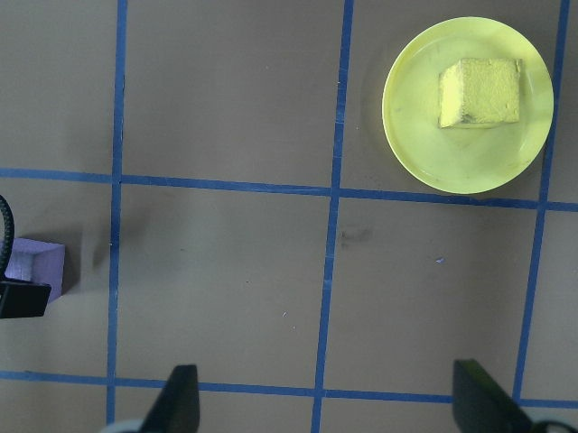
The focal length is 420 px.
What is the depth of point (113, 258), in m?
0.477
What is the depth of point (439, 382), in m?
0.500
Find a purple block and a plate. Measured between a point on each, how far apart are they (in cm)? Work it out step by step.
Purple block: at (37, 262), depth ≈ 42.5 cm
Plate: at (454, 160), depth ≈ 46.6 cm
Offset across the image ≈ 45.5 cm
Depth offset = 46.6 - 42.5 = 4.1 cm
Distance = sqrt(offset across the image^2 + depth offset^2) = sqrt(45.5^2 + 4.1^2) = 45.7 cm
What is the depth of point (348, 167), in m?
0.468
